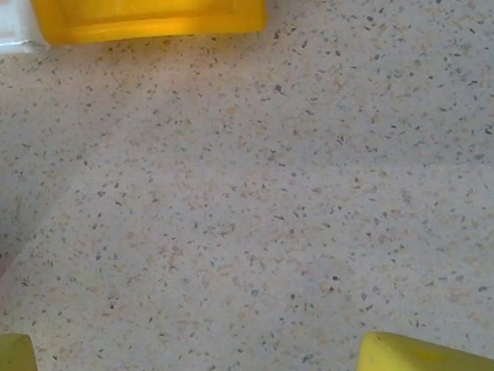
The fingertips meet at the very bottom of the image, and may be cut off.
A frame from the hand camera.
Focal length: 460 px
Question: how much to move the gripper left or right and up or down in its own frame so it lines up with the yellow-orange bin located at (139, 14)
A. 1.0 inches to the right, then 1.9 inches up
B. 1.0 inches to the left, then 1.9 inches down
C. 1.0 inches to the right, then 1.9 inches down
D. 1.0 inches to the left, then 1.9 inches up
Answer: D.

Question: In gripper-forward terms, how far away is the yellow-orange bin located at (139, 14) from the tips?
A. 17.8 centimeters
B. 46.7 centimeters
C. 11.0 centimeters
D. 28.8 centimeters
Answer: A.

